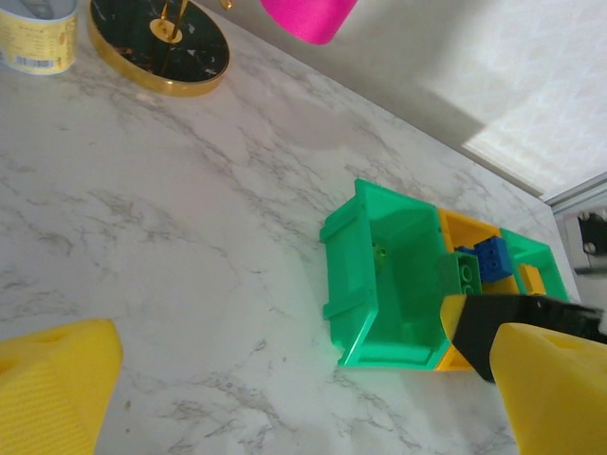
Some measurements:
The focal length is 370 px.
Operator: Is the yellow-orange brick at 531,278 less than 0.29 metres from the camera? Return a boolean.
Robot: False
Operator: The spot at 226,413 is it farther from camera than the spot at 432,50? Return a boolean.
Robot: False
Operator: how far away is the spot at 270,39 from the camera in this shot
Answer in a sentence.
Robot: It's about 0.549 metres away.
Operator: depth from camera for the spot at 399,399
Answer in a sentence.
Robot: It's 0.392 metres away.
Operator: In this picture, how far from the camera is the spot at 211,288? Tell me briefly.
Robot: Approximately 0.338 metres.
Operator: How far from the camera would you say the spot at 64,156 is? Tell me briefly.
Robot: Approximately 0.321 metres.
